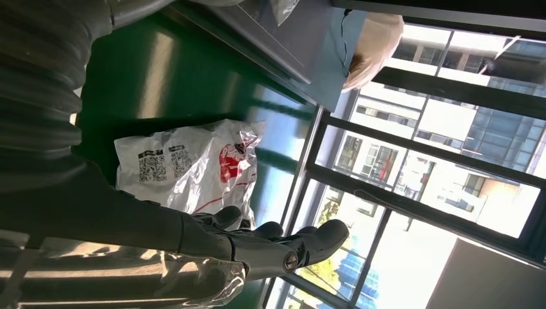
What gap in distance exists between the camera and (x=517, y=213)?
2758 millimetres

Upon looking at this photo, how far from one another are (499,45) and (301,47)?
381.6cm

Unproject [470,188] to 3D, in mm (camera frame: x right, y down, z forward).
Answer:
(2138, 325, 2949)

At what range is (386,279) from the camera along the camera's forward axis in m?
3.231

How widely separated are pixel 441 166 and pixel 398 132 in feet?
1.959

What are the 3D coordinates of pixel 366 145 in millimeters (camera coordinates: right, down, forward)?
(1164, -159, 3401)

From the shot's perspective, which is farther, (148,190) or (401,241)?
(401,241)

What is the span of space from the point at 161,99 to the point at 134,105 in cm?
3.9

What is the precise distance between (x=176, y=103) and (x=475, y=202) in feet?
11.387

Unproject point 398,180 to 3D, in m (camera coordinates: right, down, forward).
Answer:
(1.483, 0.264, 3.242)

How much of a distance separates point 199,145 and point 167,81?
0.094 metres

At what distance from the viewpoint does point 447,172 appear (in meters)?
3.049

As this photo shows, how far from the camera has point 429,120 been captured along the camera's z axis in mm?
3193

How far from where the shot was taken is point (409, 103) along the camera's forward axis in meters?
3.283

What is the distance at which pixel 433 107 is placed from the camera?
3183mm

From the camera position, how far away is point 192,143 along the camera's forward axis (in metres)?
0.372

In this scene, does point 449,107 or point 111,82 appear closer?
point 111,82

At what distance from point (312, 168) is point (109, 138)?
124.01 inches

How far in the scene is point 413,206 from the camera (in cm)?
304.2

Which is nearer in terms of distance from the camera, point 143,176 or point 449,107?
point 143,176

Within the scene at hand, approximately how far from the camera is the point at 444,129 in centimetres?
313.7
